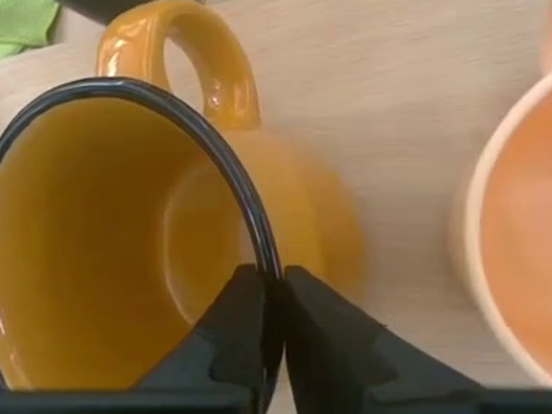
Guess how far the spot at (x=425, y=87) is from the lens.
20.3 centimetres

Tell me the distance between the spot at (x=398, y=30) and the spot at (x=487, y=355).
13.3 centimetres

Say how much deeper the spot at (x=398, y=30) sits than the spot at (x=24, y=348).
7.9 centimetres

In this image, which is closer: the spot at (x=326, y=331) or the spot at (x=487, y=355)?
The spot at (x=326, y=331)

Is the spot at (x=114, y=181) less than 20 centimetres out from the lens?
Yes

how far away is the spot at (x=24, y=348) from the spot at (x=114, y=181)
5.6 centimetres

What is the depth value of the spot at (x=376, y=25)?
21.0 centimetres

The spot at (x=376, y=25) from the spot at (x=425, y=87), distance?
3.4 centimetres

